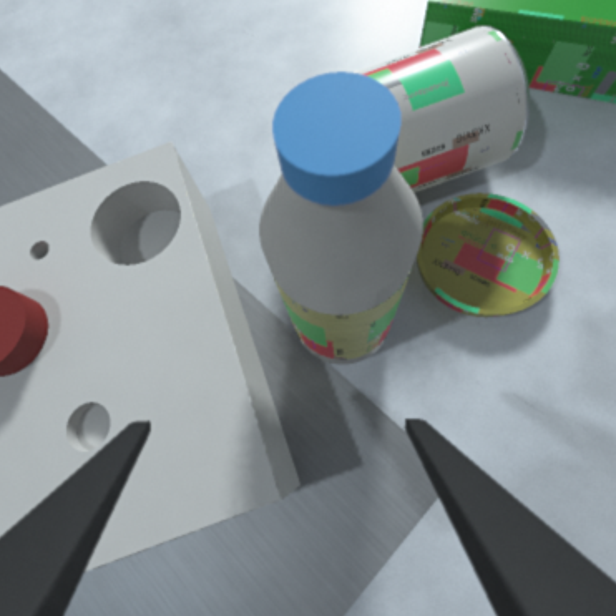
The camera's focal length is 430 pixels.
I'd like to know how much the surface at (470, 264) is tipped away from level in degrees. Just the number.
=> 0
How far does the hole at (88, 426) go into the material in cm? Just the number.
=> 0.8
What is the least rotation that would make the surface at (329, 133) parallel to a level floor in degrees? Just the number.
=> 0
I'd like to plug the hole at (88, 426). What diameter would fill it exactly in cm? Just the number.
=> 2.0
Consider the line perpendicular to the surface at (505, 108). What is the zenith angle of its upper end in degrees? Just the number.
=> 48
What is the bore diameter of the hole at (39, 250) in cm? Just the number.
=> 1.0
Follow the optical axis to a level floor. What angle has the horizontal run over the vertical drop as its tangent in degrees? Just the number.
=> 18
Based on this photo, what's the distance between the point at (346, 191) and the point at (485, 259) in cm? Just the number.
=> 18.0
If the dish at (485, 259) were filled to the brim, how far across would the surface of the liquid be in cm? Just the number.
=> 6.9
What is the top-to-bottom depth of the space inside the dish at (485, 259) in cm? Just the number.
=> 0.9
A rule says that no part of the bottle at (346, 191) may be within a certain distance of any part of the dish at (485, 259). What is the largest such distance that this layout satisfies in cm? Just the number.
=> 2.2
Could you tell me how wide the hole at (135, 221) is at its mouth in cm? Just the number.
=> 4.7
